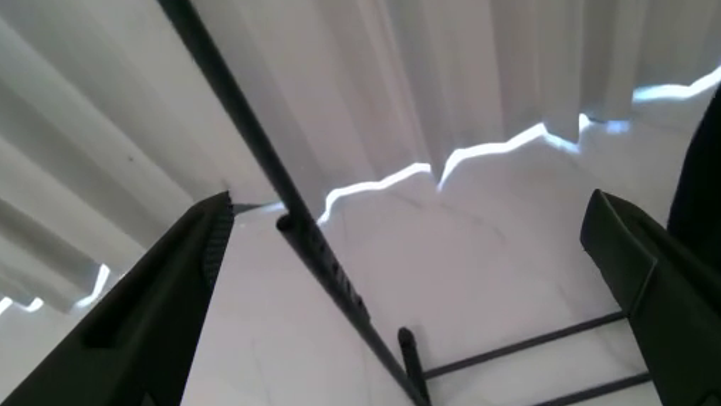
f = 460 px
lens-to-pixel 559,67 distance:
1.23 meters.
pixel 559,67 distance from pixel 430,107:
0.35 meters.
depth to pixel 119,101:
1.14 meters.
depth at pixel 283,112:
1.23 meters.
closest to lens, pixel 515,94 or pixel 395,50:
Pixel 395,50.
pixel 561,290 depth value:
1.12 meters.
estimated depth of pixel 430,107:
1.30 meters.
